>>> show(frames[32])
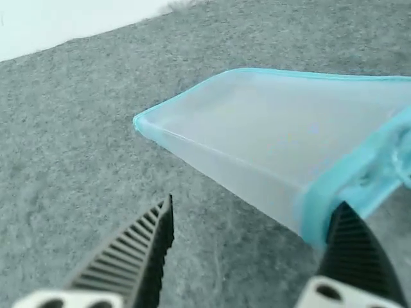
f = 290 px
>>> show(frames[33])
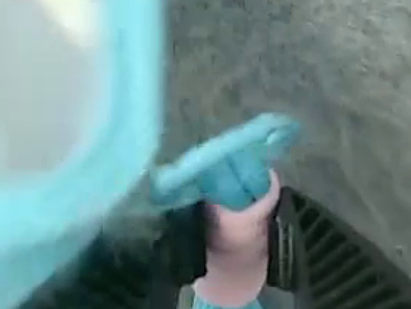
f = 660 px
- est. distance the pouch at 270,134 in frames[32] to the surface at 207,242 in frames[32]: 95 millimetres
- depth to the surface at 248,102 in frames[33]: 201 millimetres
